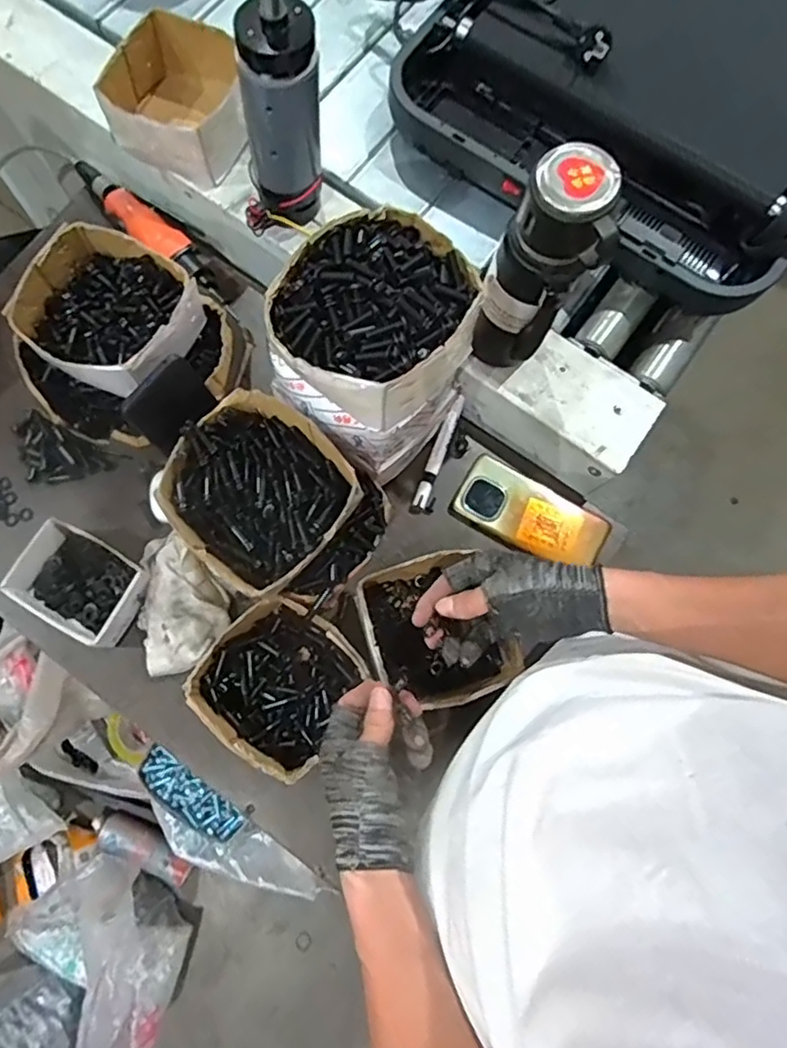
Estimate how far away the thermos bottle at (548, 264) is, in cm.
54.1
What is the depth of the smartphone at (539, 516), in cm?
68.5
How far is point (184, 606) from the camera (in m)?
0.62
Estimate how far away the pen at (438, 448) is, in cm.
70.1
